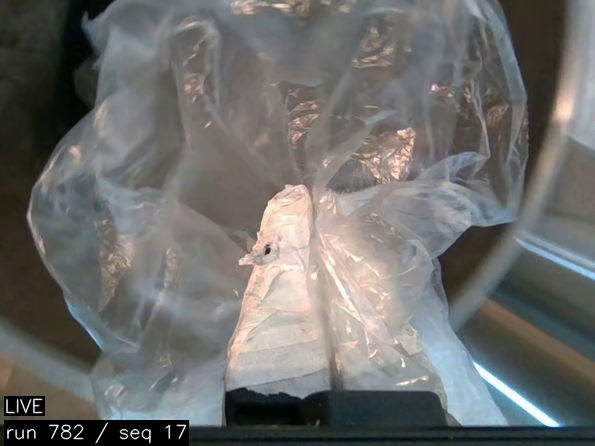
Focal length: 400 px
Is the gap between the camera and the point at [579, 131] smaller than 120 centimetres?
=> Yes.
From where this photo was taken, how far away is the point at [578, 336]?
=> It's about 31.9 centimetres away.
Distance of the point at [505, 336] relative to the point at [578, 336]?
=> Somewhere around 6.4 centimetres.
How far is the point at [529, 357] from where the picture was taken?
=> Estimated at 35.6 centimetres.
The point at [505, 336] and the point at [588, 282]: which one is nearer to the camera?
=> Pretty sure it's the point at [588, 282].
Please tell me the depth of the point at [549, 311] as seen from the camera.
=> That's 34.2 centimetres.
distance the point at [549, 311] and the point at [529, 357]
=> It's about 4.6 centimetres.
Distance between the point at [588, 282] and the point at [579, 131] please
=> My estimate is 34.2 centimetres.
